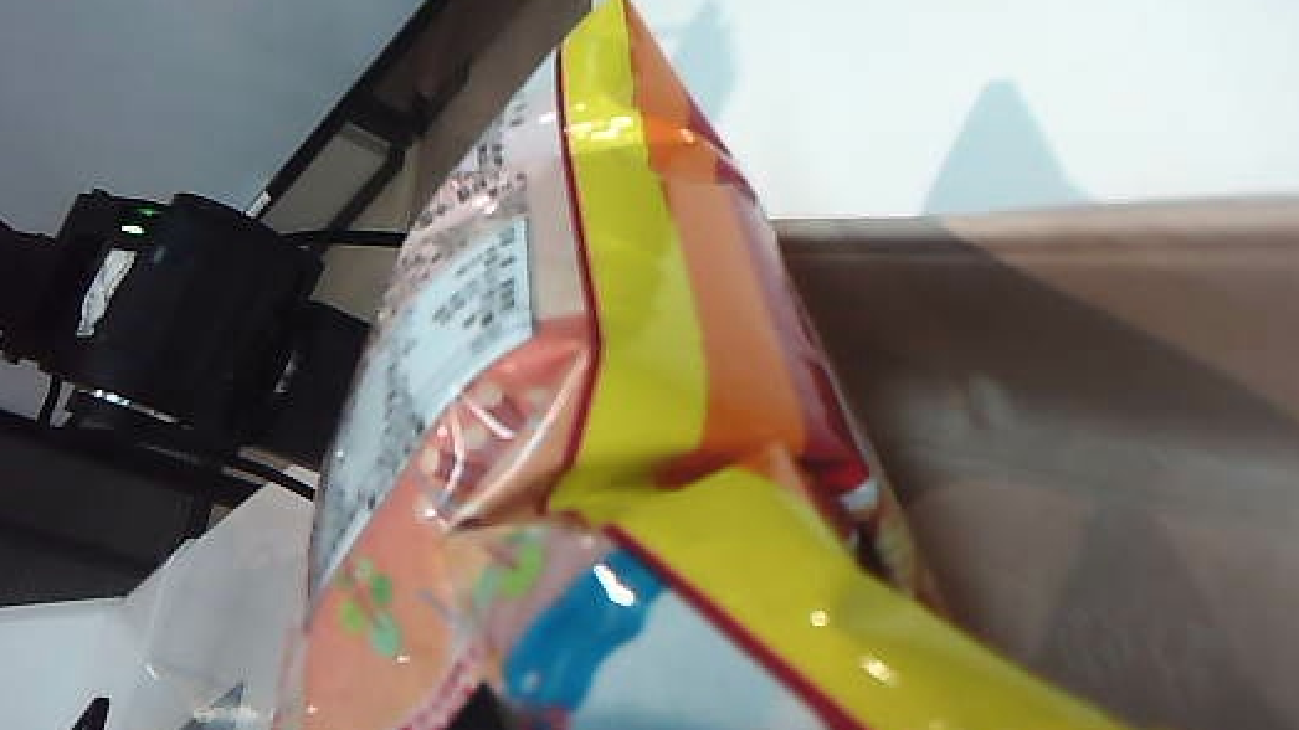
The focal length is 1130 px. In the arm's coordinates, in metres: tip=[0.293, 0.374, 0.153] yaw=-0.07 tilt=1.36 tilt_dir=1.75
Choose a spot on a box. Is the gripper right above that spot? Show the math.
Box: at (1158, 473)
Going straight down, the gripper lands: below the image
Error right in the image ≈ -0.005 m
Error up in the image ≈ 0.065 m
Image right, in the arm's axes = (cos(yaw), sin(yaw)) = (cos(-0.07), sin(-0.07)) = (0.998, -0.070)
Image up, in the arm's axes = (-sin(yaw), cos(yaw)) = (0.070, 0.998)
Move = error right × image right + error up × image up = -0.005 × (0.998, -0.070) + 0.065 × (0.070, 0.998) = (0.000, 0.065) m
Target = tip + move = (0.293, 0.374) + (0.000, 0.065) = (0.293, 0.439) m
Distance to move = √(0.000² + 0.065²) = 0.065 m
Lined up (within 0.02 m)? 0.065 ≥ 0.02, so no
